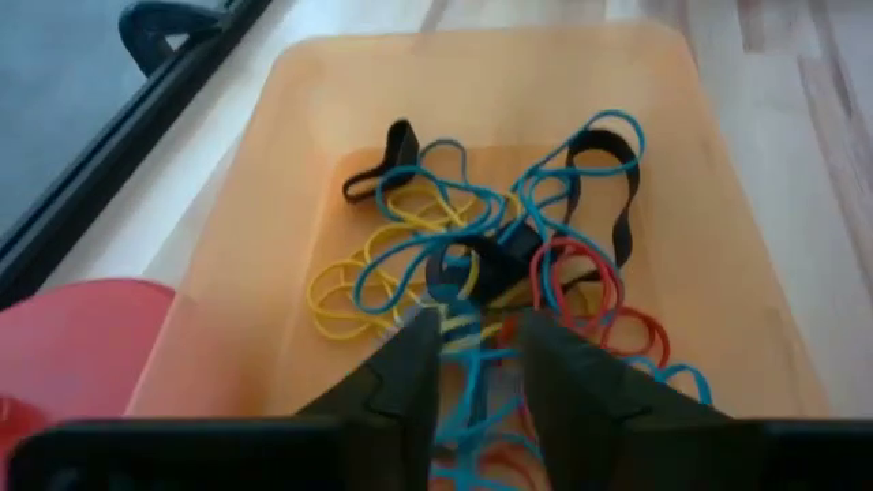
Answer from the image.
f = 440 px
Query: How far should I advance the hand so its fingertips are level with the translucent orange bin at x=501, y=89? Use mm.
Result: About 160 mm.
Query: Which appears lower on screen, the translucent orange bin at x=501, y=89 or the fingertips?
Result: The fingertips.
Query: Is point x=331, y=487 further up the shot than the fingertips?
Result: No.
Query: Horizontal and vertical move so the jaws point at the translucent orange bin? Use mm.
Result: Right 23 mm, up 55 mm.
